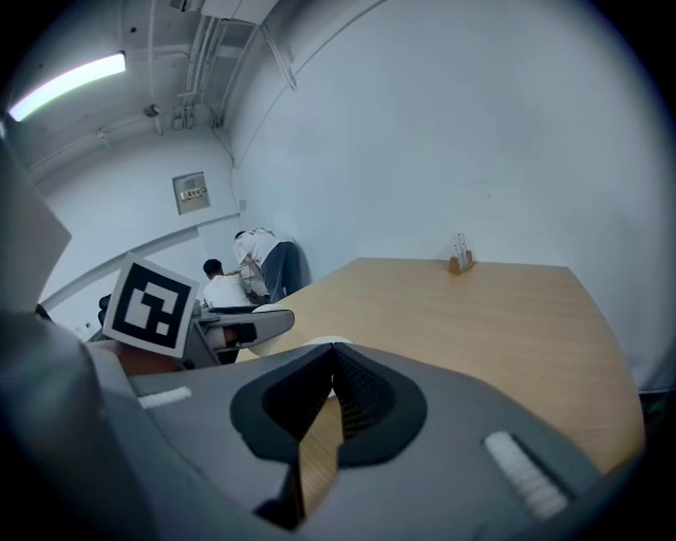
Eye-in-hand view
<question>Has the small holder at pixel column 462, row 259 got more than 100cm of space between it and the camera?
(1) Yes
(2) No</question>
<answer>2</answer>
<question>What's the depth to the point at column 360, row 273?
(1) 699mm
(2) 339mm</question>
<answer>1</answer>
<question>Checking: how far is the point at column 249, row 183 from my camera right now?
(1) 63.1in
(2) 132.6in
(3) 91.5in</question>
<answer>1</answer>
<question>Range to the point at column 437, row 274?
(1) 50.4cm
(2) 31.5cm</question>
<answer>1</answer>
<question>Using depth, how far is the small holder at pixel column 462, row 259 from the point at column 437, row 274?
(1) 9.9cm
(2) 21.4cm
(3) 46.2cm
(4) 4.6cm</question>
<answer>1</answer>
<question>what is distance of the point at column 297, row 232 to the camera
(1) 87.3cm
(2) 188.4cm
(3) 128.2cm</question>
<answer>3</answer>
